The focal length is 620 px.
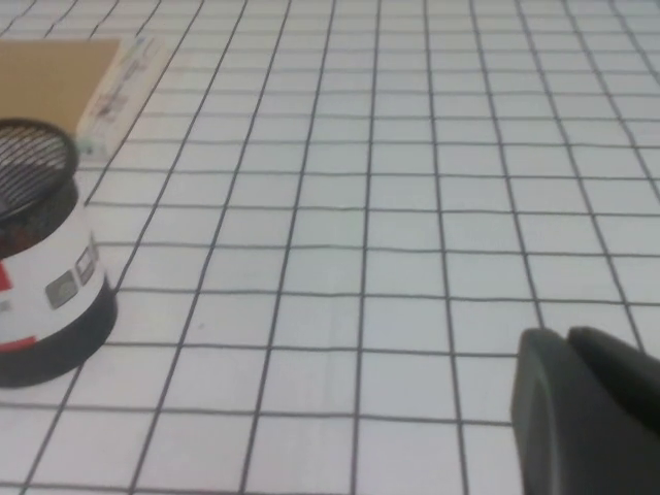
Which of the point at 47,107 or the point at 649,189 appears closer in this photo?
the point at 649,189

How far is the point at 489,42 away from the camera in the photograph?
0.60 meters

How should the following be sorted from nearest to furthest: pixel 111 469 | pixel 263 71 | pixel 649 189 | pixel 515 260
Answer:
1. pixel 111 469
2. pixel 515 260
3. pixel 649 189
4. pixel 263 71

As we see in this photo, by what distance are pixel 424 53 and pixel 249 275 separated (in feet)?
1.08

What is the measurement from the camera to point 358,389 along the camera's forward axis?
0.31 metres

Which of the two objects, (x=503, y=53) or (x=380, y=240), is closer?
(x=380, y=240)

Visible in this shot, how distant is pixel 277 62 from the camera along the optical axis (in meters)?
0.58

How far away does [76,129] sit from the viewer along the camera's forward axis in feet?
1.51

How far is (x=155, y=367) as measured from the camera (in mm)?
322

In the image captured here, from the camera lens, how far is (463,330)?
1.101ft

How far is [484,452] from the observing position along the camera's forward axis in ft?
0.92

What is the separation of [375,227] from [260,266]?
0.264ft

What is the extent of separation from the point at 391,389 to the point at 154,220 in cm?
20.0

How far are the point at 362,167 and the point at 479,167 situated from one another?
83 mm

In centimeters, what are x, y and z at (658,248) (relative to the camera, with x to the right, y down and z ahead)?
(20.4, -0.4, 38.1)

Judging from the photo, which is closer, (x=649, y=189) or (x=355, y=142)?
(x=649, y=189)

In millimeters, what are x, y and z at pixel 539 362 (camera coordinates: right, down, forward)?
(34, 17, 97)

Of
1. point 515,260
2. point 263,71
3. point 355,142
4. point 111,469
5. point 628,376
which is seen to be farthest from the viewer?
point 263,71

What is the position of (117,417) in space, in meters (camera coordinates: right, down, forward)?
(-0.098, 0.078, 0.301)

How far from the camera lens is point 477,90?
53.3cm

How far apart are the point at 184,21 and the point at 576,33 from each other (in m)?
0.40

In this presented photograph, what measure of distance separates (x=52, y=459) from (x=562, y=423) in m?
0.27

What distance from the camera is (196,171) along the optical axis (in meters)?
0.45
